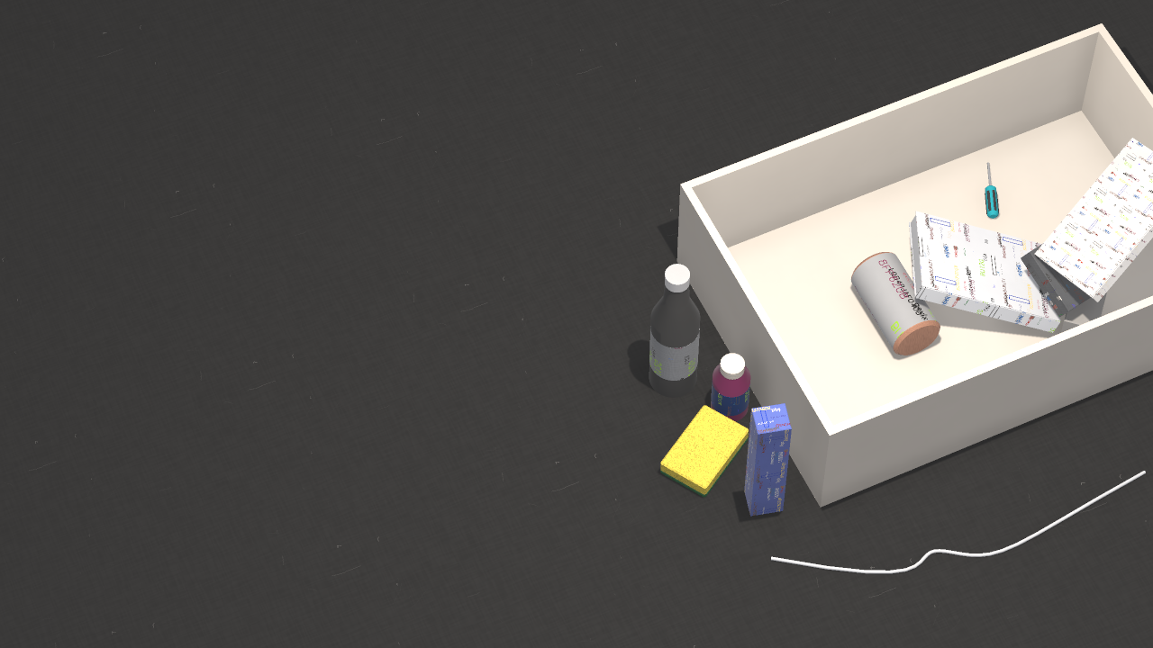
Camera distance of the spot at (x=917, y=264)? Answer: 12.6 ft, roughly.
i need the depth for the box at pixel (x=767, y=459) Answer: I'd say 11.9 ft.
i need the depth for the book at pixel (x=1105, y=224) Answer: The camera is 12.3 ft from the book at pixel (x=1105, y=224).
